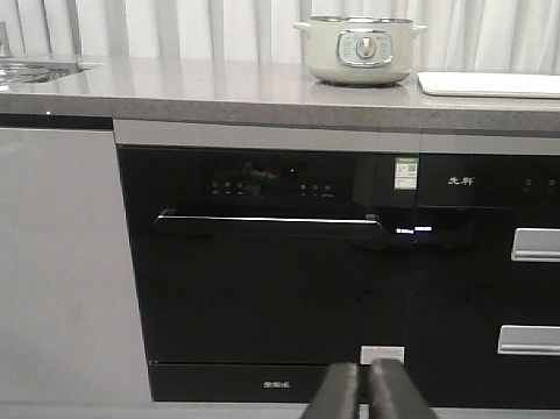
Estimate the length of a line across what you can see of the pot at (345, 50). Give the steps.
True span ≈ 23.5 cm
Endpoints: (307, 49), (413, 52)
Span in the image = √((413 - 307)² + (52 - 49)²) = 106 px
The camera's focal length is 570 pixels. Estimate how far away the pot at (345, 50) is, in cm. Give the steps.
Distance from the camera = focal length · true span / span in the image = 570 · 23.5 / 106 = 126.4 cm
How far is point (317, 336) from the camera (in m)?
1.300
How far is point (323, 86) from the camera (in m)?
1.256
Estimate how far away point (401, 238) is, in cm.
120.2
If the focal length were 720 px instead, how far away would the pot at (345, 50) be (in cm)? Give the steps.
Distance from the camera = focal length · true span / span in the image = 720 · 23.5 / 106 = 159.6 cm
